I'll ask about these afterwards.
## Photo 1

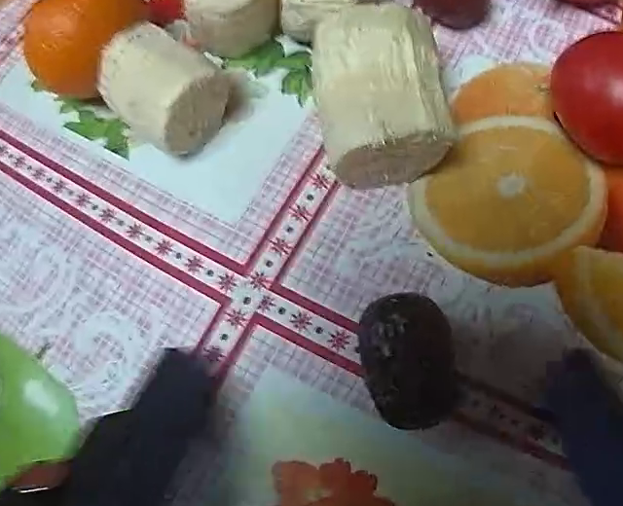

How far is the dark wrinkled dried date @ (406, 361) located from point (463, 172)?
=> around 5.3 cm
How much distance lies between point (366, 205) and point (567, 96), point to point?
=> around 5.4 cm
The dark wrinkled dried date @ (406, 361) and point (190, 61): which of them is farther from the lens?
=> point (190, 61)
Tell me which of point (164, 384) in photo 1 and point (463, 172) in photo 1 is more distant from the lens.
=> point (463, 172) in photo 1
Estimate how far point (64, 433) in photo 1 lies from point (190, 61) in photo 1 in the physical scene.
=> around 9.0 cm
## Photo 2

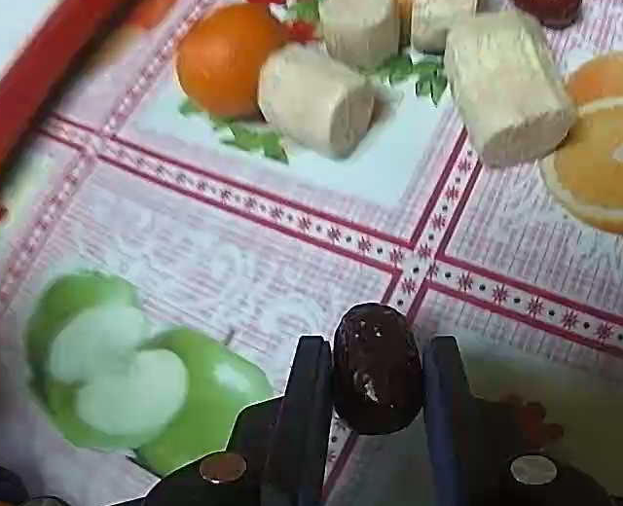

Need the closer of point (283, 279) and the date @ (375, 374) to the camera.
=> the date @ (375, 374)
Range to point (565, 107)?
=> around 13.5 cm
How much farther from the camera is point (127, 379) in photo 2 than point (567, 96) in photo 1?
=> 3.3 cm
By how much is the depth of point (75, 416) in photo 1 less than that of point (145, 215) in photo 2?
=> 5.5 cm
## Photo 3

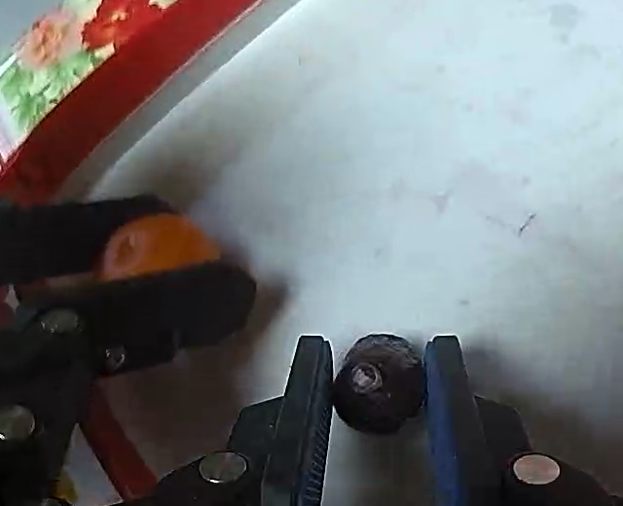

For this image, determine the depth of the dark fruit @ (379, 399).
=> around 11.8 cm
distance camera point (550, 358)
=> around 12.8 cm
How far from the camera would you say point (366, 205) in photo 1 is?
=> around 13.8 cm
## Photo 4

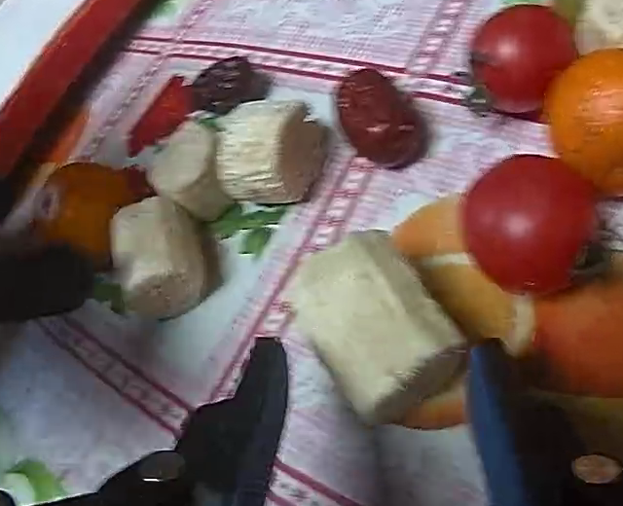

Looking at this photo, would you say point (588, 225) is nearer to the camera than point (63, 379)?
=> yes
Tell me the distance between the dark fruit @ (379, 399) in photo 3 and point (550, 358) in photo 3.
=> around 4.2 cm
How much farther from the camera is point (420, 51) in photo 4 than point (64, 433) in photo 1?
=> 6.4 cm
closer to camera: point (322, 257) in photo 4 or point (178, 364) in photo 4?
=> point (322, 257) in photo 4
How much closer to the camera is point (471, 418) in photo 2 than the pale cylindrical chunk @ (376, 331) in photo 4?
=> 2.1 cm
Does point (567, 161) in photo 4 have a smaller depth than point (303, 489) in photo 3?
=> no
